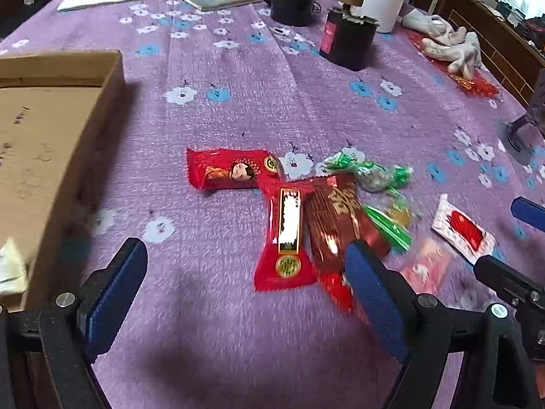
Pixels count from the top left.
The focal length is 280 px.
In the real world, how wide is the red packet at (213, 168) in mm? 24
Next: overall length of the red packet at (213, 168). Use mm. 58
